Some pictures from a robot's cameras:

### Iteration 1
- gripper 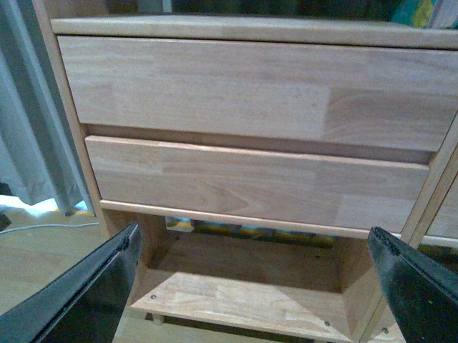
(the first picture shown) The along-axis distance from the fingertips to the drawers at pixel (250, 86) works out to 31.9 centimeters.

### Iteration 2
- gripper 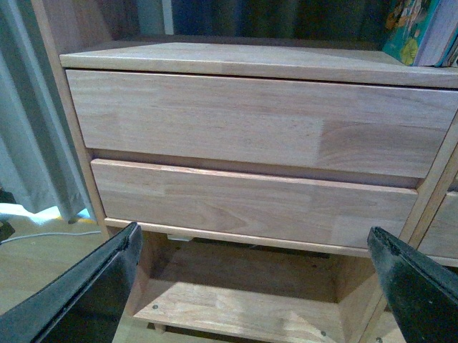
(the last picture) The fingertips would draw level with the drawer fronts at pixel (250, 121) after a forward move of 32.0 centimeters.
